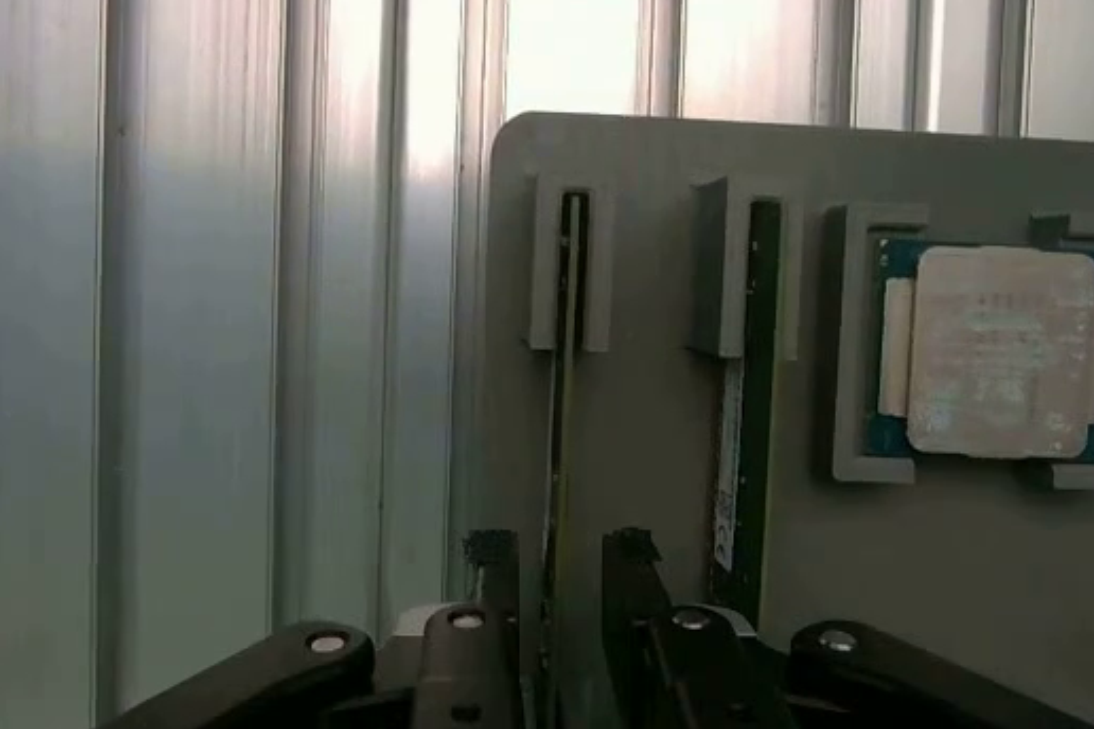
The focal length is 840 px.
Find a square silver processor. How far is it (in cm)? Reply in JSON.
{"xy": [999, 348], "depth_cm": 16.9}
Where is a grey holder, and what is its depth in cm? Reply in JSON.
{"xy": [658, 503], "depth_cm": 18.1}
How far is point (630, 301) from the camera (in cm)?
18.0
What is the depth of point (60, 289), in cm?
18.5
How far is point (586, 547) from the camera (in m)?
0.18
